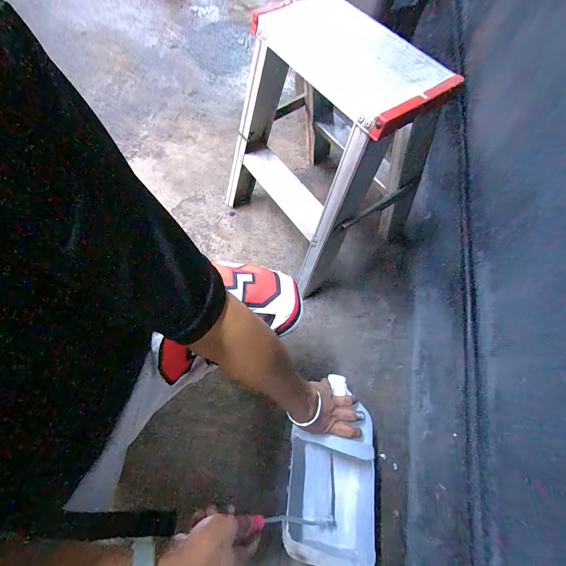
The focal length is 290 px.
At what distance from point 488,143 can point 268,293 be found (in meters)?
0.50

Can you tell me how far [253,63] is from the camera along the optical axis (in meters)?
0.54

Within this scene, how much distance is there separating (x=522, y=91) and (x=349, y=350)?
570 millimetres

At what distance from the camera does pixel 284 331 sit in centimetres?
40.9

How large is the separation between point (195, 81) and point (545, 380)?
4.462 feet

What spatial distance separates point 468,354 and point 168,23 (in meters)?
1.62

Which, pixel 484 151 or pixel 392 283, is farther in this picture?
pixel 392 283

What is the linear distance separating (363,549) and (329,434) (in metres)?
0.22

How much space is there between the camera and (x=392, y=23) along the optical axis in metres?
0.50

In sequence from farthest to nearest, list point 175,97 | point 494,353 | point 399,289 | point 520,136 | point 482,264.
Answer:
point 175,97
point 399,289
point 482,264
point 494,353
point 520,136

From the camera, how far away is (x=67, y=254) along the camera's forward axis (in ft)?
0.89

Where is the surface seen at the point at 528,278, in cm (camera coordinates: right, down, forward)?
(49.0, -0.9, 60.6)

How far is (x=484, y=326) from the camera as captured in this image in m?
0.63

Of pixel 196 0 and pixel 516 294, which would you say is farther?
pixel 196 0

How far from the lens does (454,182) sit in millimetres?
625

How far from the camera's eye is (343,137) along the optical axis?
2.470ft

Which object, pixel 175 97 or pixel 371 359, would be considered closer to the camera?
pixel 371 359

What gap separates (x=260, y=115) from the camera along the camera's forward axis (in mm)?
717

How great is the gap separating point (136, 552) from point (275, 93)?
727mm

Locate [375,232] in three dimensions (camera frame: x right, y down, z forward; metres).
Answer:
(0.235, -0.129, 0.756)

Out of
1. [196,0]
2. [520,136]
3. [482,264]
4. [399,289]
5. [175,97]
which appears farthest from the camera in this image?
[196,0]

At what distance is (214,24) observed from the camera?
4.102 feet

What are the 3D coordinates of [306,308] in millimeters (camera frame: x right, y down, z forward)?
(58, 64, 736)
